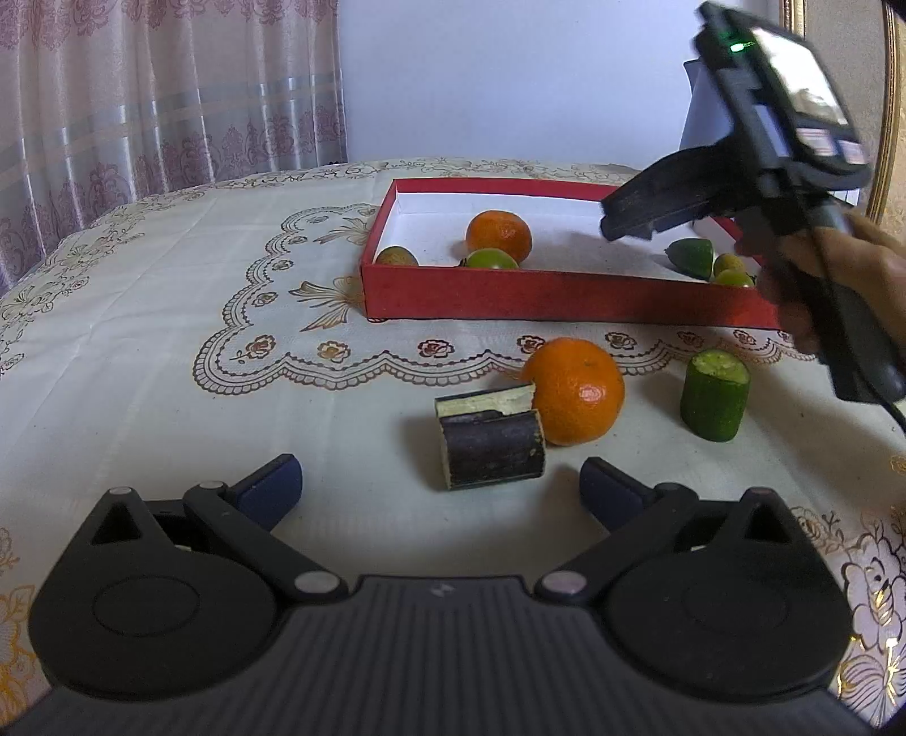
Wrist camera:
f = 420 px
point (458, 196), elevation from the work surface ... 1.8 centimeters
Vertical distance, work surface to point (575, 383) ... 3.0 centimeters
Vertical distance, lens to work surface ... 12.8 centimeters
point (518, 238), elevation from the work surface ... 2.5 centimeters
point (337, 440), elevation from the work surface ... 0.0 centimeters
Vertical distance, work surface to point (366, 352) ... 0.0 centimeters
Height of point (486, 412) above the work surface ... 3.3 centimeters
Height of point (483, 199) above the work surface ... 1.6 centimeters
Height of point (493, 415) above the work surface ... 3.2 centimeters
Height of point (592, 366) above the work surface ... 3.2 centimeters
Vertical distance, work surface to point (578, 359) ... 3.3 centimeters
